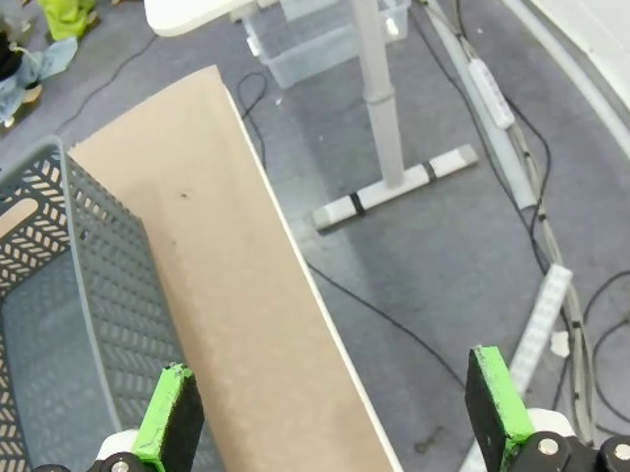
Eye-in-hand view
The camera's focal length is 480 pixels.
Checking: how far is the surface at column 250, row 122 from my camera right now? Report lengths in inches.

About 62.3in

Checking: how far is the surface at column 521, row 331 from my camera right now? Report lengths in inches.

About 45.2in

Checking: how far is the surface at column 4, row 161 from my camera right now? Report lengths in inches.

About 72.7in

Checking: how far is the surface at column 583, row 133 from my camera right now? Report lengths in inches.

About 51.3in

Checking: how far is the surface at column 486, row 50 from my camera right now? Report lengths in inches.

About 58.5in

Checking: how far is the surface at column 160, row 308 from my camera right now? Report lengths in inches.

About 14.4in

